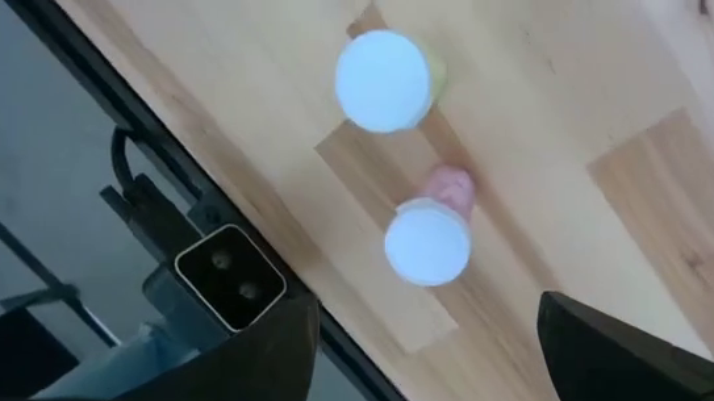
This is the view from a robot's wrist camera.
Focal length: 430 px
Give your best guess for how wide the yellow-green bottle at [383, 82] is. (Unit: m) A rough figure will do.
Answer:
Roughly 0.03 metres.
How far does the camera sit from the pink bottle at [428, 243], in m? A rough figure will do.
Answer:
Roughly 0.13 metres.
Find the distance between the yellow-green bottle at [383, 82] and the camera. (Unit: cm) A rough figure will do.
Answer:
Roughly 11 centimetres.
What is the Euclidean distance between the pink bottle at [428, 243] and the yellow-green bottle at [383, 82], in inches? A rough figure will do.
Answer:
Roughly 2 inches.
